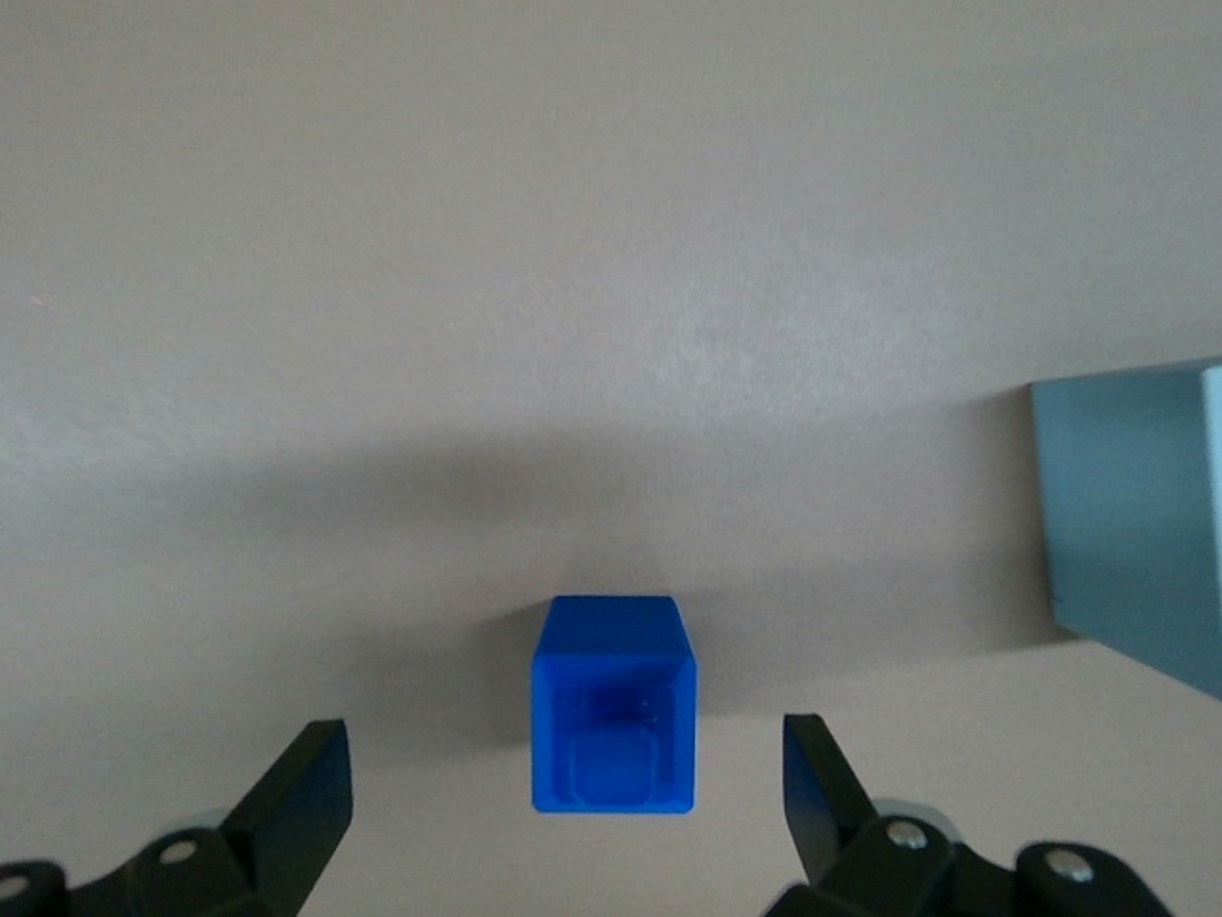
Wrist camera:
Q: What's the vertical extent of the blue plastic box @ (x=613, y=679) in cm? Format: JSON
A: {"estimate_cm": 7.4}
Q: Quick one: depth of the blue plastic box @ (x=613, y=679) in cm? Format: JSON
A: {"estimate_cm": 20.4}
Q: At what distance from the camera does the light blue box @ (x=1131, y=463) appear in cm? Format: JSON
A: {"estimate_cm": 21.5}
